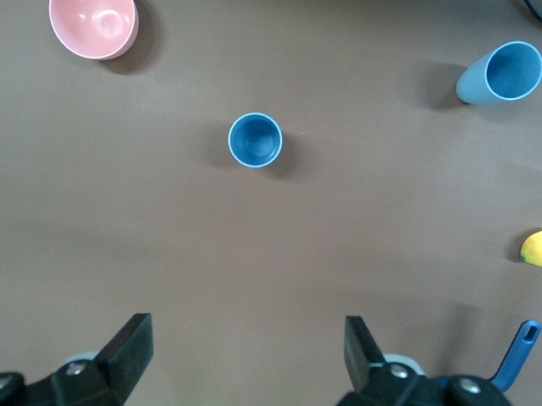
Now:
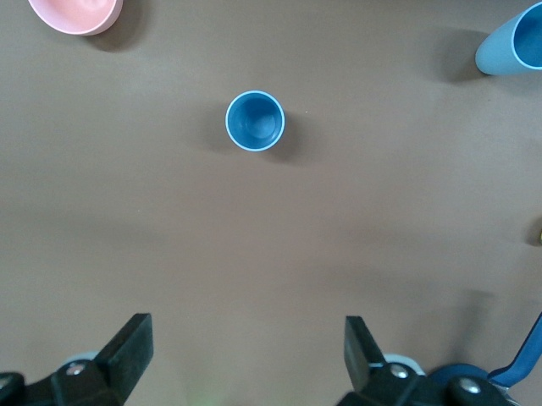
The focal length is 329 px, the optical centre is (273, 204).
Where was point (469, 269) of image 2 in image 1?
[454, 283]
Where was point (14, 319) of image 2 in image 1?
[15, 326]
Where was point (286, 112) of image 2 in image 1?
[284, 132]
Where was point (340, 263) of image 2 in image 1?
[333, 275]
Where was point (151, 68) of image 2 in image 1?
[160, 89]
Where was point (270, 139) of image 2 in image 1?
[268, 157]
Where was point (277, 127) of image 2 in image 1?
[275, 146]
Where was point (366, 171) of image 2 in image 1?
[357, 188]
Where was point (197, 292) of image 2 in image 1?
[195, 301]
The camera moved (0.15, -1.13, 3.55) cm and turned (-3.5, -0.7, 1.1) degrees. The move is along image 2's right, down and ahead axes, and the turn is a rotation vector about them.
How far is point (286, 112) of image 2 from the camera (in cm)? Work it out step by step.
Same point in image 1: (284, 132)
Lens distortion: small
With the camera's turn undone = (284, 132) rotated by (3.5, 0.7, -1.1) degrees = (287, 110)
Shift in y = 110 − 112 = -2 px, too small to triangulate
Depth ≈ 53.4 cm
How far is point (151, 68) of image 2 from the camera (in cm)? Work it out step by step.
Same point in image 1: (160, 89)
Lens distortion: small
With the camera's turn undone = (160, 89) rotated by (3.5, 0.7, -1.1) degrees = (159, 69)
Shift in x = 159 − 151 = 8 px, too small to triangulate
Depth ≈ 52.7 cm
